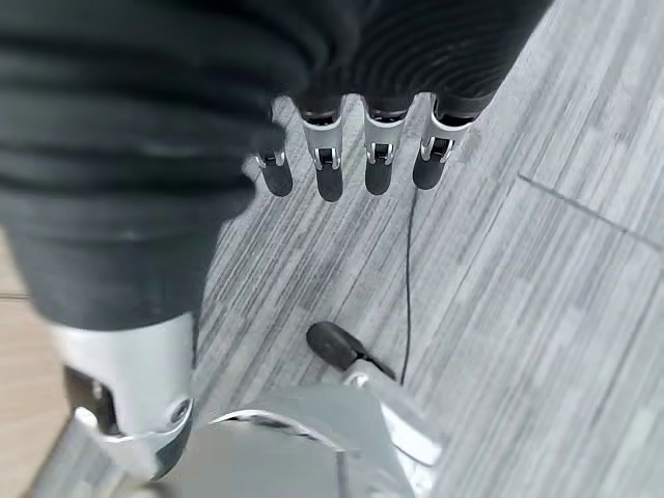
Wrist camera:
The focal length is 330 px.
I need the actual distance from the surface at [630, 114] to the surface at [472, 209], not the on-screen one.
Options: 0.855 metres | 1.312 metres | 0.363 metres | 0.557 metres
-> 0.363 metres
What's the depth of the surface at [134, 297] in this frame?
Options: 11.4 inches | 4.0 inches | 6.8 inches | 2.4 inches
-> 2.4 inches
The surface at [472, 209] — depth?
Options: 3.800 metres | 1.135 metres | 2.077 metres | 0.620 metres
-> 0.620 metres
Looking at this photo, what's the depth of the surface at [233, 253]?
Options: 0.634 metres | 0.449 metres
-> 0.634 metres
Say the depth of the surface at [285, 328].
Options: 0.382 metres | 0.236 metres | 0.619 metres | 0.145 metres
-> 0.619 metres
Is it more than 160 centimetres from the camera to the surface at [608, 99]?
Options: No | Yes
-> No
